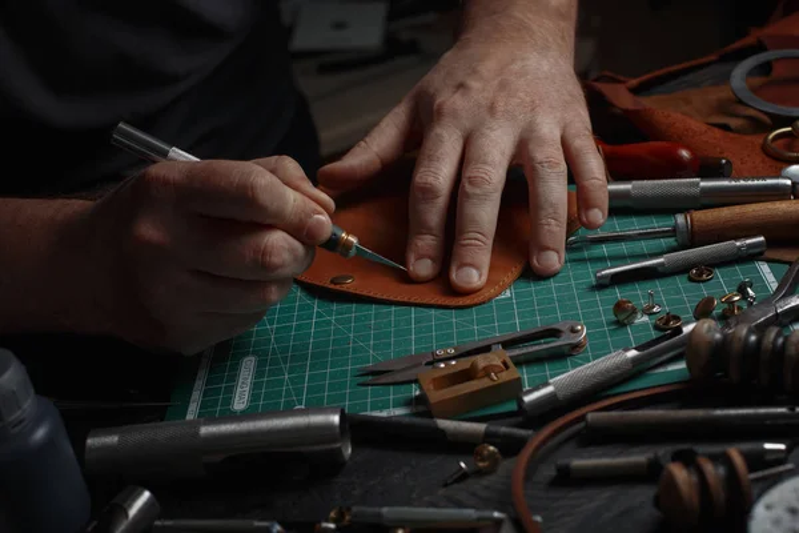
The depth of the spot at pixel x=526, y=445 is 57.3 cm.
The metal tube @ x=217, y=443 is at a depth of 58.3 cm.
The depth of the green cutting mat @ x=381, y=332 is 67.1 cm.
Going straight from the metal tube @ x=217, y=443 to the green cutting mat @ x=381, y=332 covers 12.0 cm.
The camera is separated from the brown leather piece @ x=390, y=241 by 71.9 cm.
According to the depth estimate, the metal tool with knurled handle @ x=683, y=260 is 67.0 cm from the camera.
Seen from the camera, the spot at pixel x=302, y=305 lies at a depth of 70.6 cm.
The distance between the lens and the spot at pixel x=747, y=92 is 78.6 cm.
